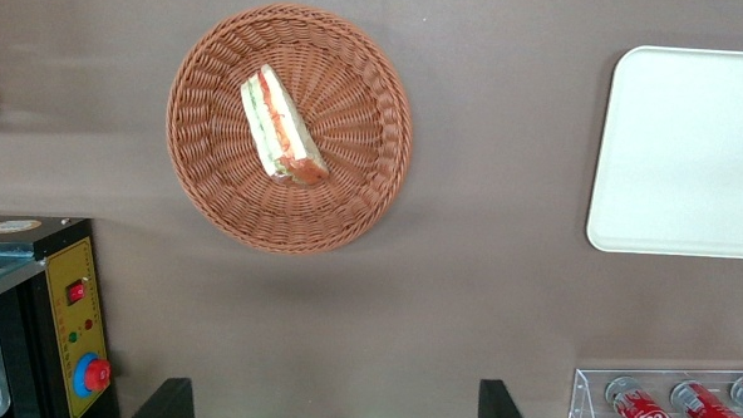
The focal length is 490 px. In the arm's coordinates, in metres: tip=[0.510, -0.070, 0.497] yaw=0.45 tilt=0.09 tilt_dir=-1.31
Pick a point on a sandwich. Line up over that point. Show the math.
Sandwich: pixel (288, 150)
Going straight down, the gripper lands at: (370, 179)
Error right in the image ~ -0.085 m
Error up in the image ~ 0.048 m
Image right, in the arm's axes = (cos(yaw), sin(yaw)) = (cos(0.45), sin(0.45)) = (0.900, 0.435)
Image up, in the arm's axes = (-sin(yaw), cos(yaw)) = (-0.435, 0.900)
Move = error right * image right + error up * image up = -0.085 * (0.900, 0.435) + 0.048 * (-0.435, 0.900) = (-0.097, 0.006) m
New position = tip + move = (0.510, -0.070) + (-0.097, 0.006) = (0.413, -0.064) m
Distance to move = sqrt((-0.097)**2 + 0.006**2) = 0.097 m
Lined up before the move (within 0.02 m)? 0.097 >= 0.02, so no
